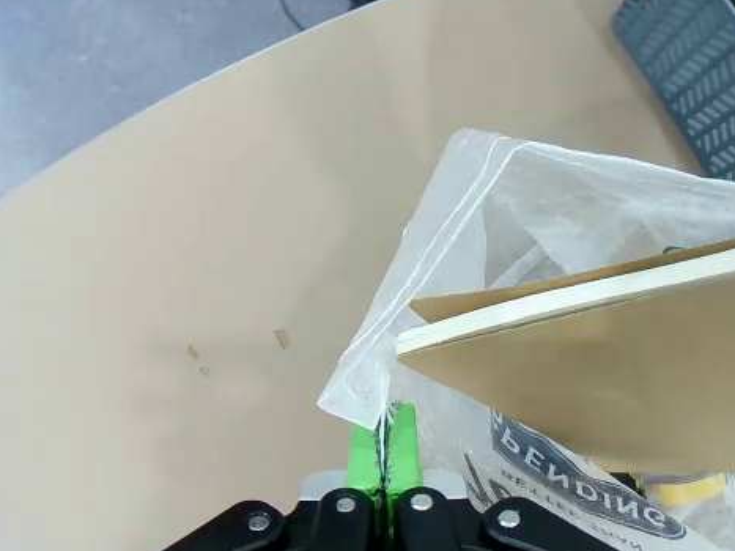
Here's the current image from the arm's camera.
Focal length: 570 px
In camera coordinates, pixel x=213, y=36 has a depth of 1.386 m.
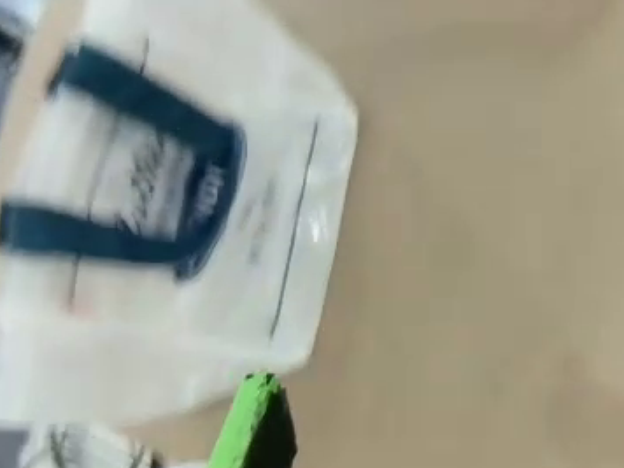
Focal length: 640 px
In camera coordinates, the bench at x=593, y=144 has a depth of 0.458 m.
